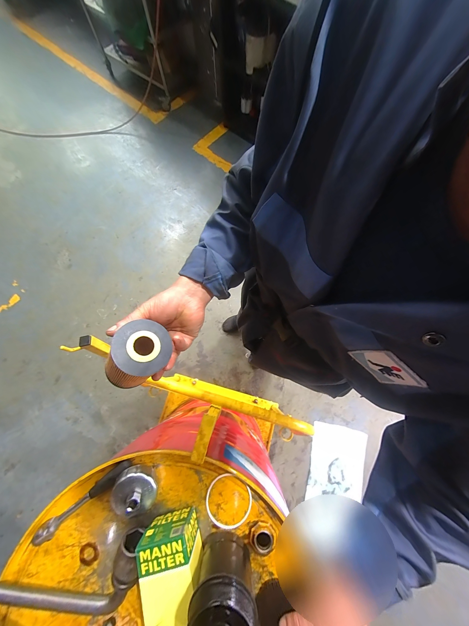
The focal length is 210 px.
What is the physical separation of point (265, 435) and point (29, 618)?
0.996 m

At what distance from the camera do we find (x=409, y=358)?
0.694 ft

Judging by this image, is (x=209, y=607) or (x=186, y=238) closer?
(x=209, y=607)

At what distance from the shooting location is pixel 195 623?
0.838ft

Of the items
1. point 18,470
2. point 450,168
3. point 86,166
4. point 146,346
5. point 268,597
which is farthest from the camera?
point 86,166

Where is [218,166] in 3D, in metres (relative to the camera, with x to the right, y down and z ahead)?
(-0.129, -1.201, 1.739)

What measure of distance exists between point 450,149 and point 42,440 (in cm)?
191.6

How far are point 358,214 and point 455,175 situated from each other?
5.9cm

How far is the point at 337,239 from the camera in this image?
0.205 m

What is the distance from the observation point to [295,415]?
125.9 centimetres

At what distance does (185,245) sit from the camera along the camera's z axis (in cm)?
159.9

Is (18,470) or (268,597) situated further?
(18,470)

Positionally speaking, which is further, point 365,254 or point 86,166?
point 86,166

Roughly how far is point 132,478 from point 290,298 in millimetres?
418

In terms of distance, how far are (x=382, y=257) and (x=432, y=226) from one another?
3.7 centimetres

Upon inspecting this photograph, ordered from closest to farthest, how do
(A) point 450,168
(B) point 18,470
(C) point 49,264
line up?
(A) point 450,168, (B) point 18,470, (C) point 49,264

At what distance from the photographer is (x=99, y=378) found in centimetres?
133.0

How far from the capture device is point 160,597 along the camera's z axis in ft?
1.085

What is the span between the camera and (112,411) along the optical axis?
1.272 meters

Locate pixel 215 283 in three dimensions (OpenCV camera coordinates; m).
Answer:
(-0.030, -0.046, 0.330)

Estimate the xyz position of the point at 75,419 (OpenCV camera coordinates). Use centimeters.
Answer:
(-98.7, 65.7, 131.1)

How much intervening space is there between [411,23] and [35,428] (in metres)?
1.948

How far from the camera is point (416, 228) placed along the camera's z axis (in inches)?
6.47
